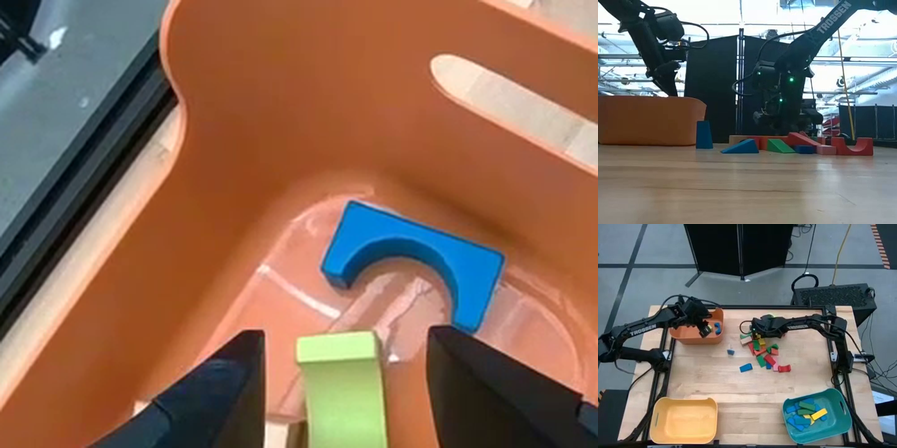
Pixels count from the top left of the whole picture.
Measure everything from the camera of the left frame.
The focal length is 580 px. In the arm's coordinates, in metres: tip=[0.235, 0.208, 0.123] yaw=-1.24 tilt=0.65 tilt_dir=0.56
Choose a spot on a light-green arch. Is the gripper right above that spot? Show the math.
Light-green arch: at (344, 419)
Where the gripper would land: (372, 396)
Error right in the image ≈ -0.011 m
Error up in the image ≈ -0.008 m
Image right, in the arm's axes = (cos(yaw), sin(yaw)) = (cos(-1.24), sin(-1.24)) = (0.325, -0.946)
Image up, in the arm's axes = (-sin(yaw), cos(yaw)) = (0.946, 0.325)
Move = error right × image right + error up × image up = -0.011 × (0.325, -0.946) + (-0.008) × (0.946, 0.325) = (-0.011, 0.008) m
Goal = tip + move = (0.235, 0.208) + (-0.011, 0.008) = (0.224, 0.216) m
Length of the move = √((-0.011)² + 0.008²) = 0.014 m
Lined up (within 0.02 m)? 0.014 < 0.02, so yes
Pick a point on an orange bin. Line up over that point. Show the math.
Orange bin: at (249, 133)
Where the gripper would land: (372, 396)
Error right in the image ≈ -0.037 m
Error up in the image ≈ 0.089 m
Image right, in the arm's axes = (cos(yaw), sin(yaw)) = (cos(-1.24), sin(-1.24)) = (0.325, -0.946)
Image up, in the arm's axes = (-sin(yaw), cos(yaw)) = (0.946, 0.325)
Move = error right × image right + error up × image up = -0.037 × (0.325, -0.946) + 0.089 × (0.946, 0.325) = (0.072, 0.064) m
Goal = tip + move = (0.235, 0.208) + (0.072, 0.064) = (0.307, 0.272) m
Length of the move = √(0.072² + 0.064²) = 0.096 m
Already lined up (within 0.02 m)? 0.096 ≥ 0.02, so no
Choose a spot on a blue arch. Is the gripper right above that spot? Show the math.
Blue arch: at (423, 238)
Where the gripper would land: (372, 396)
Error right in the image ≈ 0.021 m
Error up in the image ≈ 0.054 m
Image right, in the arm's axes = (cos(yaw), sin(yaw)) = (cos(-1.24), sin(-1.24)) = (0.325, -0.946)
Image up, in the arm's axes = (-sin(yaw), cos(yaw)) = (0.946, 0.325)
Move = error right × image right + error up × image up = 0.021 × (0.325, -0.946) + 0.054 × (0.946, 0.325) = (0.058, -0.002) m
Goal = tip + move = (0.235, 0.208) + (0.058, -0.002) = (0.293, 0.206) m
Length of the move = √(0.058² + (-0.002)²) = 0.058 m
Lined up (within 0.02 m)? 0.058 ≥ 0.02, so no
